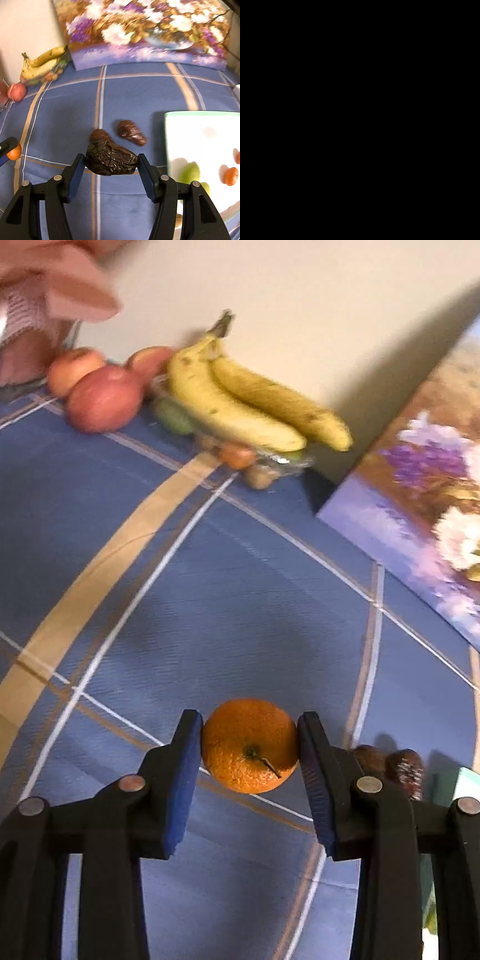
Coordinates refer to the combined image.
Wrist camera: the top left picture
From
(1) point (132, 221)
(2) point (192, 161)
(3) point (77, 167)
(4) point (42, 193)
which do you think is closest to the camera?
(4) point (42, 193)

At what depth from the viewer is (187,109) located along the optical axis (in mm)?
215

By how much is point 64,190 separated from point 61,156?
6.25 inches

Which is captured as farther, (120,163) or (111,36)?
(111,36)

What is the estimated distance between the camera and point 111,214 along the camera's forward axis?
0.459 ft

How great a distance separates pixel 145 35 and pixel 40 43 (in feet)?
1.257

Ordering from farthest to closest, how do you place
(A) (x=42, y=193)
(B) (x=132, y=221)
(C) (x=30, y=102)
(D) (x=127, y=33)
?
1. (C) (x=30, y=102)
2. (D) (x=127, y=33)
3. (B) (x=132, y=221)
4. (A) (x=42, y=193)

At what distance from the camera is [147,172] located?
0.276 ft

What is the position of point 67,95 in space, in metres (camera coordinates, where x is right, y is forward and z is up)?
(-0.141, 0.281, 0.070)

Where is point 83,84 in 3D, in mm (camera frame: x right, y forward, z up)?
(-102, 294, 101)

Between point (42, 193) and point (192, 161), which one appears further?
point (192, 161)

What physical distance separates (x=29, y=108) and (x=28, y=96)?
0.080 meters

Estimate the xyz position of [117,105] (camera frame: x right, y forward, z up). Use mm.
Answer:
(-5, 242, 32)

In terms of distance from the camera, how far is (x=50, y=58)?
293mm

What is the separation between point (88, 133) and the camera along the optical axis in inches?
8.59

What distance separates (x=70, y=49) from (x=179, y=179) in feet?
1.379

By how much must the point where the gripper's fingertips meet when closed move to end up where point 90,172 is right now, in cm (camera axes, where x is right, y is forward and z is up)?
(-4.2, 5.4, -4.9)

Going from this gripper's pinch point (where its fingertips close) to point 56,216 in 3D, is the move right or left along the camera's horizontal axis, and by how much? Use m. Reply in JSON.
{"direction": "left", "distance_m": 0.022}

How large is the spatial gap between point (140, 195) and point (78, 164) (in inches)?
5.01

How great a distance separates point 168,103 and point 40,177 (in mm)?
322

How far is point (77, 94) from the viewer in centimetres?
27.7

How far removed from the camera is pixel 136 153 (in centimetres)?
19.0

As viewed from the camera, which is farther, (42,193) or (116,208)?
(116,208)

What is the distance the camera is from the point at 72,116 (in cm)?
24.3

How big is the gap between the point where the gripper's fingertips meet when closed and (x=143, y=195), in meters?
0.097

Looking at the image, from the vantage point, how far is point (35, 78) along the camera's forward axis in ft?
0.984

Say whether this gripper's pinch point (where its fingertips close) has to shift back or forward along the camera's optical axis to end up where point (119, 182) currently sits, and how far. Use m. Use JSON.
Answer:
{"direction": "forward", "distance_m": 0.042}
